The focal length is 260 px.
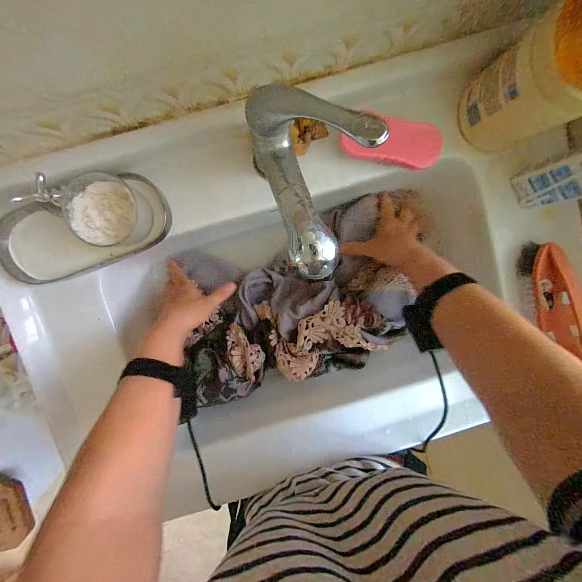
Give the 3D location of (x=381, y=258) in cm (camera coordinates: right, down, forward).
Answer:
(14.5, -5.1, 41.5)

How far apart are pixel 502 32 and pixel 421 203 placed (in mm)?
214

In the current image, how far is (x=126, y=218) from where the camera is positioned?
328 millimetres

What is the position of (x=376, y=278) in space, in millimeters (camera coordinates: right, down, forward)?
(141, -20, 425)

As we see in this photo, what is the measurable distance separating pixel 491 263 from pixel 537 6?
28.3 cm

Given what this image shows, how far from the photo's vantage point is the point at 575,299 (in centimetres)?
34.0

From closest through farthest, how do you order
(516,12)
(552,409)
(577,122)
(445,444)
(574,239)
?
(552,409) → (516,12) → (577,122) → (574,239) → (445,444)

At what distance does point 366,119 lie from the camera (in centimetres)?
18.6

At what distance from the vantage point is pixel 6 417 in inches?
32.56

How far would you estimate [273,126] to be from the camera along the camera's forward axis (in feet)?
0.779

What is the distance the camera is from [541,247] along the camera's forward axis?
0.358 m

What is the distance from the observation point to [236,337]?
420mm

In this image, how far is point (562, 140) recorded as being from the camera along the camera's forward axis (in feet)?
1.139

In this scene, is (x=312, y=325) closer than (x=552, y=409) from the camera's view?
No

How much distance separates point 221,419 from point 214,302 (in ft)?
0.718

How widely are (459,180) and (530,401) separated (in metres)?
0.324

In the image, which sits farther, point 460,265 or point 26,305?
point 460,265

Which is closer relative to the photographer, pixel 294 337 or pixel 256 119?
pixel 256 119

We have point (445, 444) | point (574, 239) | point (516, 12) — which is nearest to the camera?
point (516, 12)

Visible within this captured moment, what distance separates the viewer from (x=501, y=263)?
1.290ft

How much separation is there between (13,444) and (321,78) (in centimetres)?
130.5

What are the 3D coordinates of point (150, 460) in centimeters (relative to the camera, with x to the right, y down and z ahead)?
(-12.7, 15.3, 23.3)

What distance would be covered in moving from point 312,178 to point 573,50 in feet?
0.860
